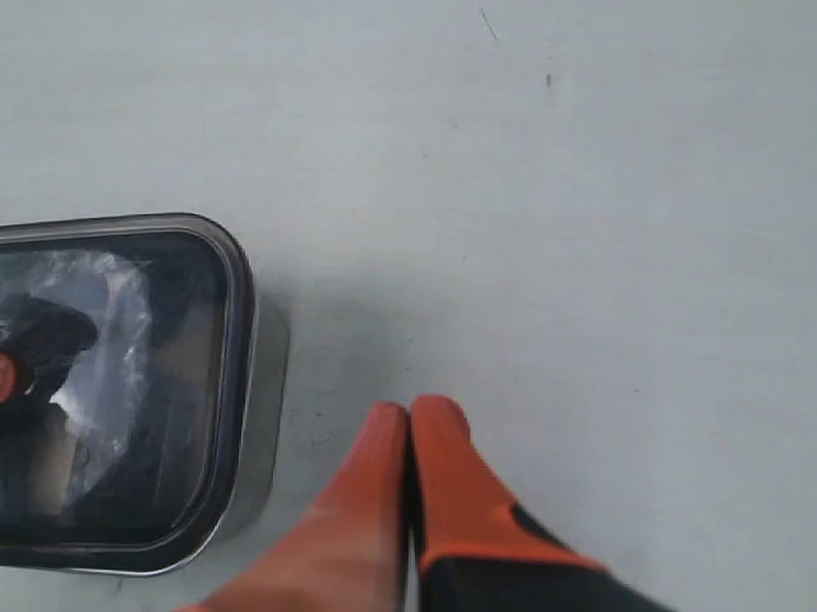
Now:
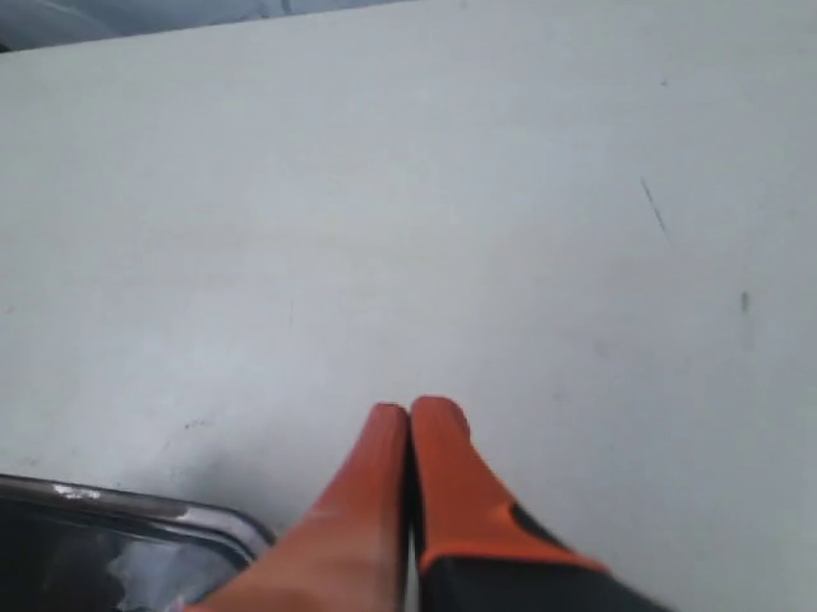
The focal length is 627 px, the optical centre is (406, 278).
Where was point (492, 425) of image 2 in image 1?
[390, 190]
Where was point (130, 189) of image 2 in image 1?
[48, 44]
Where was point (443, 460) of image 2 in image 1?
on the gripper
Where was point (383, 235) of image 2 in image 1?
[294, 64]
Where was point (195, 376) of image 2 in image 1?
[134, 188]
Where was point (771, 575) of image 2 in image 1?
[578, 252]
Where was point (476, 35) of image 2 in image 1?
out of view
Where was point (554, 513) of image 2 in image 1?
[437, 240]
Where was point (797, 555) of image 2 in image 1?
[594, 238]
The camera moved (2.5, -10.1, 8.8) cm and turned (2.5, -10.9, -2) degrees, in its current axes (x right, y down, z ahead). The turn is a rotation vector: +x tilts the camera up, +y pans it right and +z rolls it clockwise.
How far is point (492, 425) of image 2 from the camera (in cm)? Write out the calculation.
Match in image 1: (390, 190)
Lens distortion: small
Corrected for the turn = (390, 190) rotated by (-2.5, 10.9, 2) degrees = (513, 218)
Disparity in y = 218 - 425 = -207 px
Pixels from centre = 218 - 278 = -60 px
Depth = (focal length · move down - pixels from centre · move ahead) / disparity = (627 · (-10.1) - (-60) · 8.8) / (-207) = (-6332.7 - (-528)) / (-207) = -5804.7 / (-207) = 28.0 cm
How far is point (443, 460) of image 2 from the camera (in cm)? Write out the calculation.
Match in image 1: it moves with the camera, so can't triangulate
Depth by eye ≈ 9.1 cm
